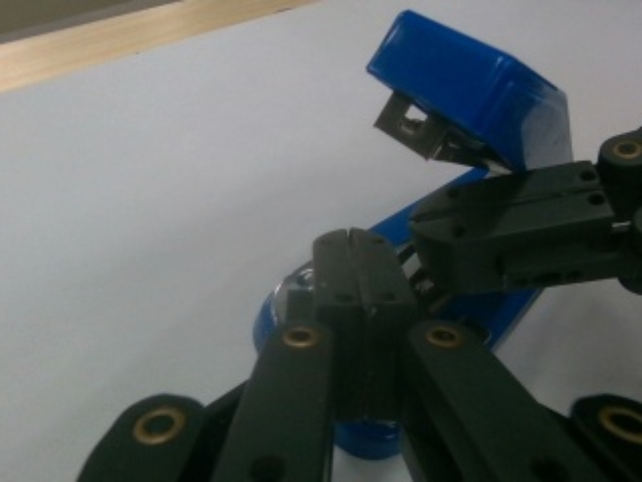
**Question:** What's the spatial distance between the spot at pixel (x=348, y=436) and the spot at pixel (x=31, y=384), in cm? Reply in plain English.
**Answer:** The distance from the spot at pixel (x=348, y=436) to the spot at pixel (x=31, y=384) is 8.8 centimetres.

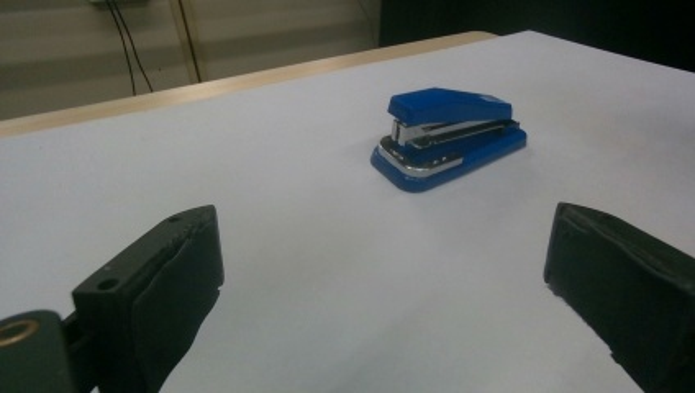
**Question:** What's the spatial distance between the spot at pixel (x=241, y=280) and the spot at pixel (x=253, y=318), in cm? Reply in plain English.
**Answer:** The distance from the spot at pixel (x=241, y=280) to the spot at pixel (x=253, y=318) is 2.5 centimetres.

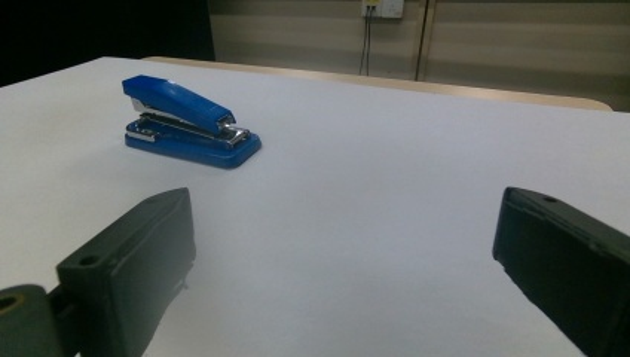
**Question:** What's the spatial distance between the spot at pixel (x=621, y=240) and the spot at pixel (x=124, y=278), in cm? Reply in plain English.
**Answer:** The distance from the spot at pixel (x=621, y=240) to the spot at pixel (x=124, y=278) is 9.9 centimetres.

